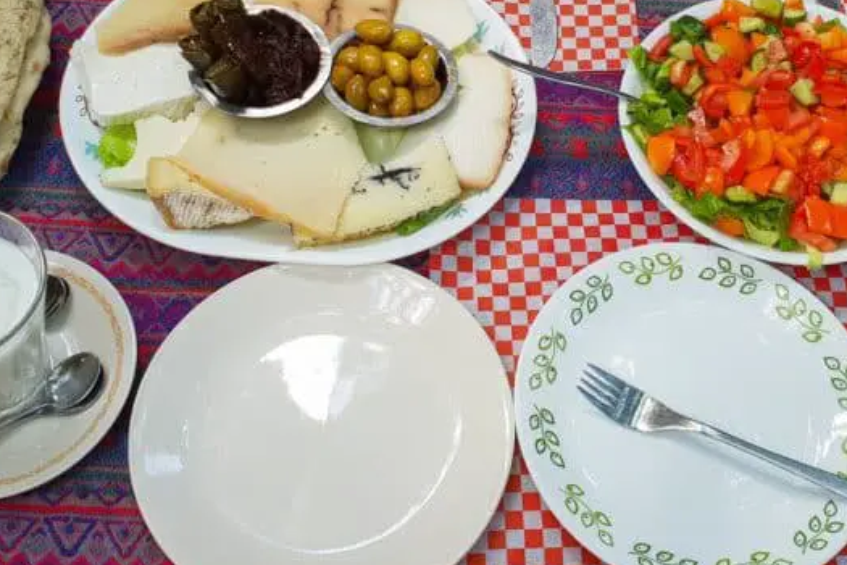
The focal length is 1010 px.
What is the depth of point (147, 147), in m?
0.679
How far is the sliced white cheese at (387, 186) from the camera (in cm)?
67.4
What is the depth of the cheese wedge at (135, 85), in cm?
69.3
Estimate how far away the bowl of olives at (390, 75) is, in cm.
69.3
